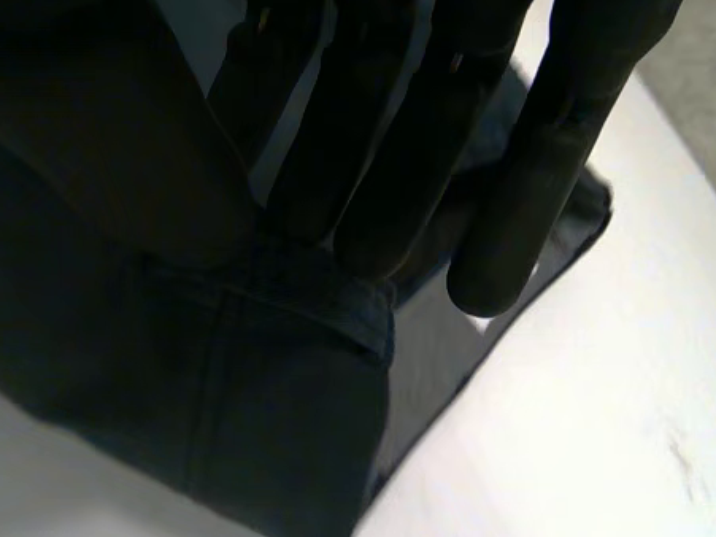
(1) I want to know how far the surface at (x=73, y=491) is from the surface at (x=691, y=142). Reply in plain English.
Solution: About 689 mm, straight-line.
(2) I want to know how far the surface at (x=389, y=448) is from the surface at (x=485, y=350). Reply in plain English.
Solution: About 83 mm, straight-line.
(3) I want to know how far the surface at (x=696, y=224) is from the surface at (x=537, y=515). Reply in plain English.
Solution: About 406 mm, straight-line.
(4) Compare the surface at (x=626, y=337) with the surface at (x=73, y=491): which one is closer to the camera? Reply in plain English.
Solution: The surface at (x=73, y=491) is nearer.
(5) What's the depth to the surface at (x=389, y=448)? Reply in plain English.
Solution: 224 mm, roughly.
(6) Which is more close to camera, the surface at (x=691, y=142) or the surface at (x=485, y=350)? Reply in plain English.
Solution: I'd say the surface at (x=485, y=350).
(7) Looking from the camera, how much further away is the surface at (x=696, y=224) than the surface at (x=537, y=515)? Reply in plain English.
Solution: Close to 313 mm.
